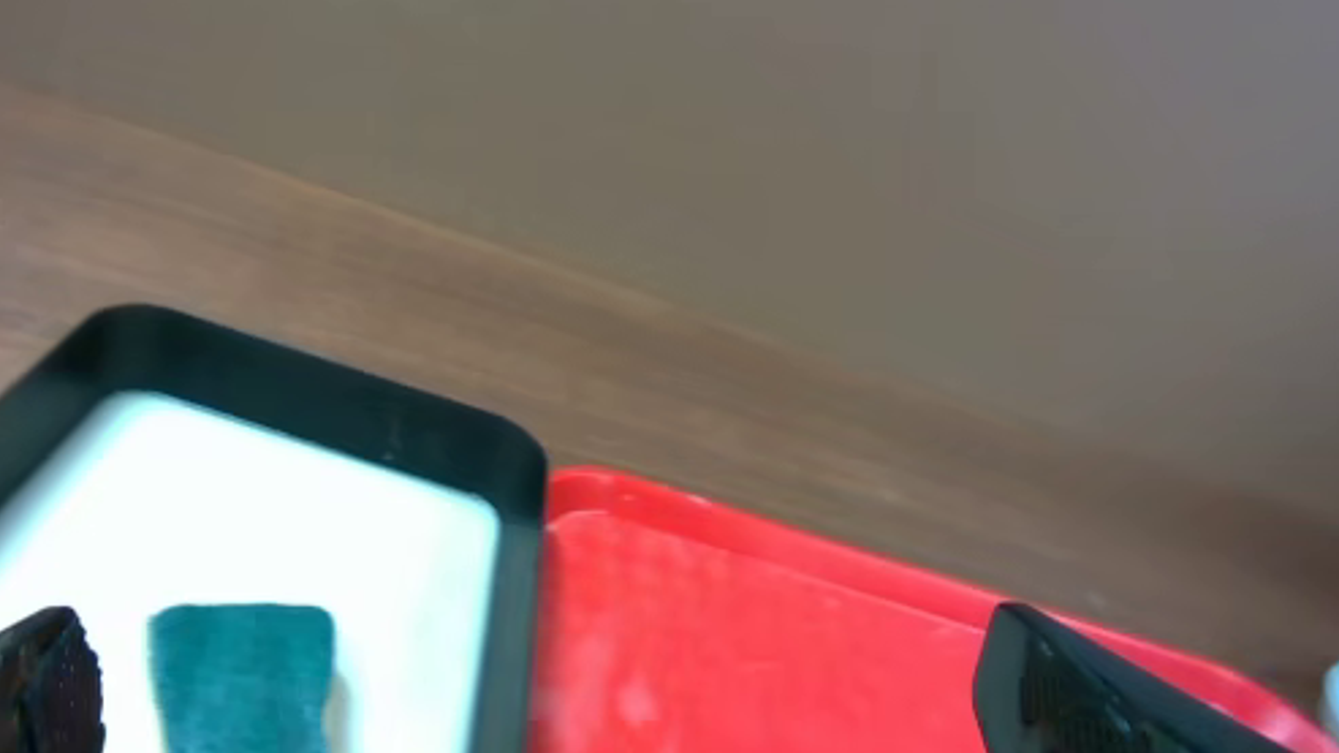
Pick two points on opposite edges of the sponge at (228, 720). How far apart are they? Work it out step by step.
Actual span ≈ 4.1 cm
Endpoints: (161, 727), (323, 711)
Span in the image = √((323 − 161)² + (727 − 711)²) = 163 px
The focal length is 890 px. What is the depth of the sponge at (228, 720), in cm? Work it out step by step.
Distance = focal length × actual span ÷ span in the image = 890 × 4.1 ÷ 163 = 22.4 cm
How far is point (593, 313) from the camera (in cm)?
57.0
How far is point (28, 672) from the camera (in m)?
0.083
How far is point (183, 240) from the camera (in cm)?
48.0
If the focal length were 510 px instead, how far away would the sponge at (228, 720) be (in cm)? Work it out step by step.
Distance = focal length × actual span ÷ span in the image = 510 × 4.1 ÷ 163 = 12.8 cm
